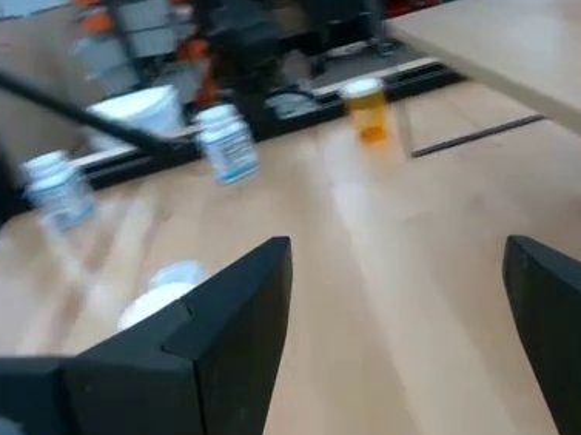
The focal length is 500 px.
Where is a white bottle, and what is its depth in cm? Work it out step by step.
Position in the image: (225, 138)
Endpoints: (210, 108), (244, 177)
Apparent size = √((244 − 210)² + (177 − 108)²) = 77 px
Physical size ≈ 8.9 cm
Distance from the camera = focal length × physical size / apparent size = 500 × 8.9 / 77 = 57.8 cm
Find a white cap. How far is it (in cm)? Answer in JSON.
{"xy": [366, 87], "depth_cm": 58.0}
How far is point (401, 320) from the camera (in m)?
0.320
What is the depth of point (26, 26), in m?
3.345
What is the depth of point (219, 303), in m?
0.073
